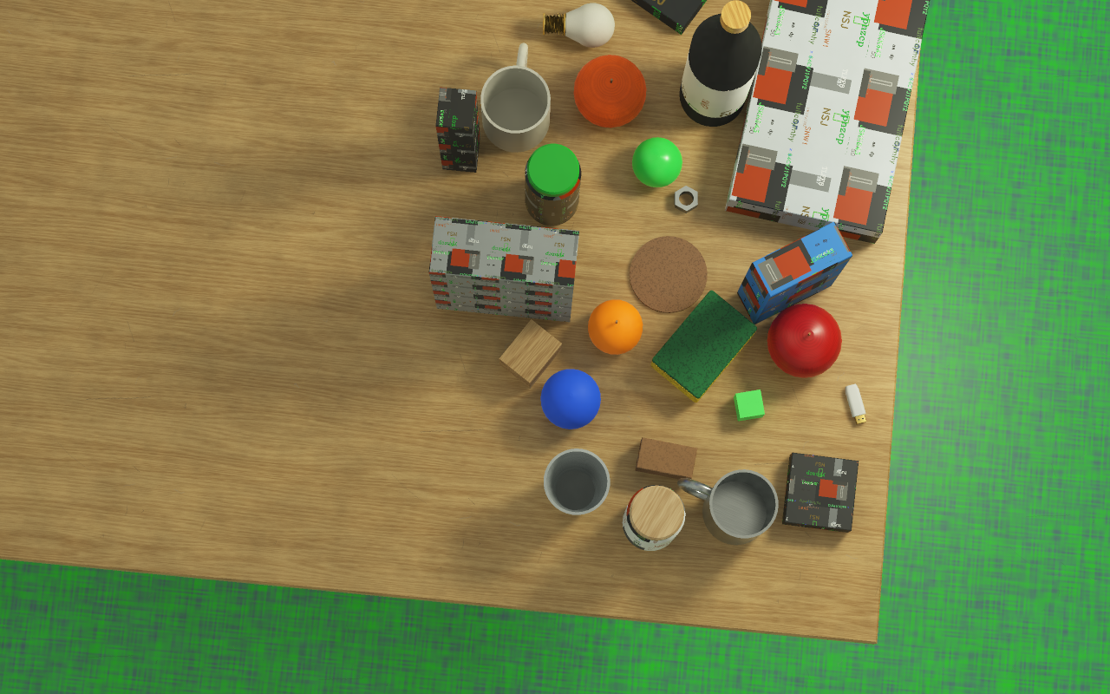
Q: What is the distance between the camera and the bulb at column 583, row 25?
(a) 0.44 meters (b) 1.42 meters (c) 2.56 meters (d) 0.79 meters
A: c
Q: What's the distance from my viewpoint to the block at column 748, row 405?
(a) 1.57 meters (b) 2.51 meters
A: b
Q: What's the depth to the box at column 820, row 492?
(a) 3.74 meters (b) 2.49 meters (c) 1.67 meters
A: b
